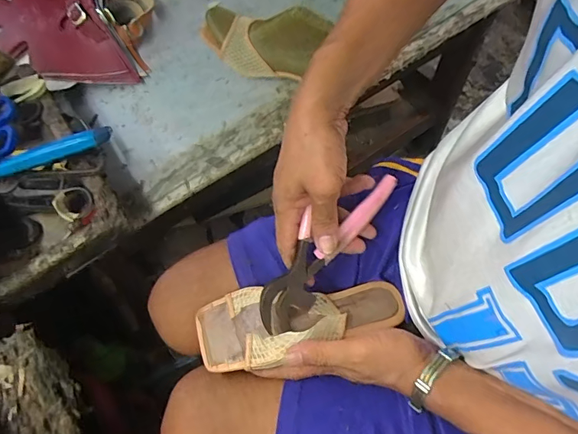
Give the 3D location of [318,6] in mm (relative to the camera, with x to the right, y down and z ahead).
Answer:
(52, -376, 780)

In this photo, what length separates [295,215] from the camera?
1.352 feet

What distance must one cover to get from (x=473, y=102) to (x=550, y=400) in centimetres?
112.7

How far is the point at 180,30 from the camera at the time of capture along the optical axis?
73.7 centimetres

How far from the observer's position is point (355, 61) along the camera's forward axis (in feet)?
1.267

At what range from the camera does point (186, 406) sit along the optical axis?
41.3 centimetres

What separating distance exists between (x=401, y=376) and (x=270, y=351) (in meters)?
0.120

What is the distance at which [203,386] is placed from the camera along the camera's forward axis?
42.6 centimetres

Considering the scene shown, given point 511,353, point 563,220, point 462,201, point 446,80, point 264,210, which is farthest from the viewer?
point 446,80

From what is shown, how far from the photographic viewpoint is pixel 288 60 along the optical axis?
650 millimetres

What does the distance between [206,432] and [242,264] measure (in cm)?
16.4

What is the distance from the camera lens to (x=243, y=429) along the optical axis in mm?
401

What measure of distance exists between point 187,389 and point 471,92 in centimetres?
119.5

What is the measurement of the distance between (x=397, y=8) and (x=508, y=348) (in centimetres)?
29.0

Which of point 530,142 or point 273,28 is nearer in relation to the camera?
point 530,142

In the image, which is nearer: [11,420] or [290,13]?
[11,420]

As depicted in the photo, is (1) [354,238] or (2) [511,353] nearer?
(2) [511,353]

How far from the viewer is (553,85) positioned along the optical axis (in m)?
0.244

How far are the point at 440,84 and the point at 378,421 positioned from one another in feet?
2.735

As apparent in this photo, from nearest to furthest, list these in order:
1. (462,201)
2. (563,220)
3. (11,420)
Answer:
(563,220) < (462,201) < (11,420)

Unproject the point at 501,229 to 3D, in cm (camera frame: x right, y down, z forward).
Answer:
(14.8, 0.9, 30.8)

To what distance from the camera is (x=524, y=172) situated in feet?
0.931

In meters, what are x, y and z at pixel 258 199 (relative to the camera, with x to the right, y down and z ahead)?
(-0.065, -0.036, 0.909)
